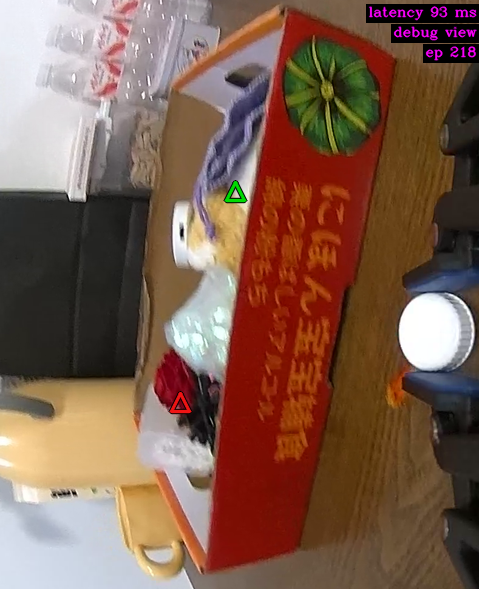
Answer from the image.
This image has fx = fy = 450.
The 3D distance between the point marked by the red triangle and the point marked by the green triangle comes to 166 mm.
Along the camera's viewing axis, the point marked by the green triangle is 247 mm out.
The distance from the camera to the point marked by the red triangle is 330 mm.
